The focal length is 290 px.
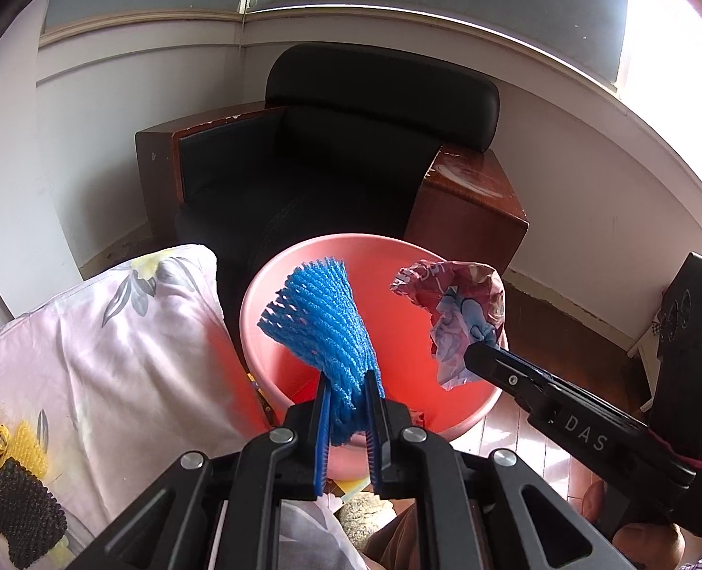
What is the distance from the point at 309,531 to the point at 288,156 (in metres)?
0.996

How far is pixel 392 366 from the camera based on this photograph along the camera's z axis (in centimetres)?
39.5

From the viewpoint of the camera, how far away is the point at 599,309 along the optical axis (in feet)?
3.444

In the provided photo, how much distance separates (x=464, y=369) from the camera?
16.8 centimetres

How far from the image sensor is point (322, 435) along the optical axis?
7.8 cm

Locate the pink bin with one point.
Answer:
(445, 412)

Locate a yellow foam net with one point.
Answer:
[30,452]

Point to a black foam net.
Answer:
(21, 518)

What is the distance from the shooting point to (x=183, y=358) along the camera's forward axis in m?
0.198

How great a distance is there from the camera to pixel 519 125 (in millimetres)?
809

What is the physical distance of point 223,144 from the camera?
2.204 feet

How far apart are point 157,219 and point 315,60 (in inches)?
28.90

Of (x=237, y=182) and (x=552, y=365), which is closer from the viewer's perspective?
(x=237, y=182)

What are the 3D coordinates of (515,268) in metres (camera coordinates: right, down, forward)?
(0.741, -0.084, 1.173)

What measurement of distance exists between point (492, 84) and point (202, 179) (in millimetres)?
934

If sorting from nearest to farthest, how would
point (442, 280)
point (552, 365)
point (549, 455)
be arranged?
point (442, 280)
point (549, 455)
point (552, 365)

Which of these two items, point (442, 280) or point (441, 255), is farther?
point (441, 255)

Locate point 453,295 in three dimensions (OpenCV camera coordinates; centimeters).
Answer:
(5.9, 0.6, 16.2)

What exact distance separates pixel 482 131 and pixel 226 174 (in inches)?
30.10

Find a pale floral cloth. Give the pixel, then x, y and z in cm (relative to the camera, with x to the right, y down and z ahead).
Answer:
[112,346], at (-21.0, 4.9, 19.0)

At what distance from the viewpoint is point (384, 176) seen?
0.838 m
